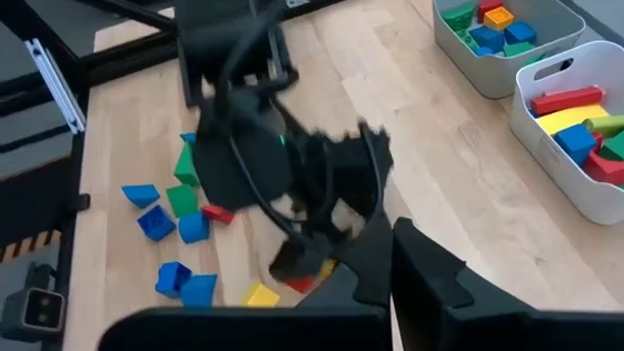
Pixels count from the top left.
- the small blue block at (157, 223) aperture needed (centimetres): 3.6
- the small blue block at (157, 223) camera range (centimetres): 44.9
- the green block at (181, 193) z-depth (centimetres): 46.6
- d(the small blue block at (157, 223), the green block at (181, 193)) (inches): 1.8
